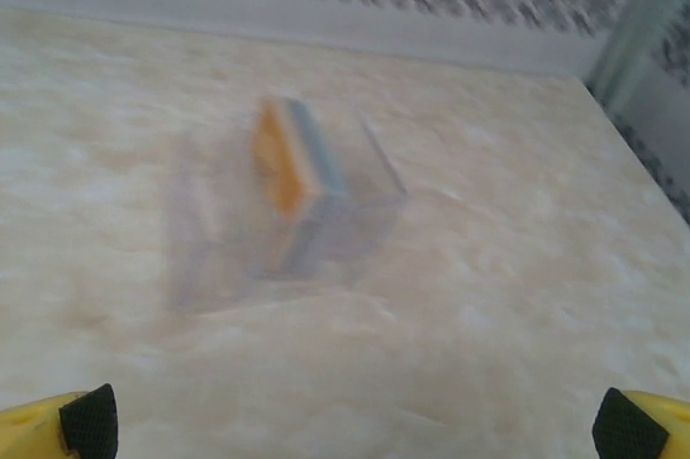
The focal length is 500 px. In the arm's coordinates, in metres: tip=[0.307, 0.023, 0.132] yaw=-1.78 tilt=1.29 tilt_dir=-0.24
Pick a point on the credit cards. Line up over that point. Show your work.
Credit cards: pixel (295, 167)
Going straight down, the gripper lands: below the image
Gap right in the image ≈ -0.021 m
Gap up in the image ≈ 0.153 m
Image right, in the arm's axes = (cos(yaw), sin(yaw)) = (cos(-1.78), sin(-1.78)) = (-0.208, -0.978)
Image up, in the arm's axes = (-sin(yaw), cos(yaw)) = (0.978, -0.208)
Move = gap right × image right + gap up × image up = -0.021 × (-0.208, -0.978) + 0.153 × (0.978, -0.208) = (0.154, -0.011) m
Goal = tip + move = (0.307, 0.023) + (0.154, -0.011) = (0.461, 0.012) m
Distance to move = √(0.154² + (-0.011)²) = 0.154 m
Lined up before the move (within 0.02 m)? 0.154 ≥ 0.02, so no
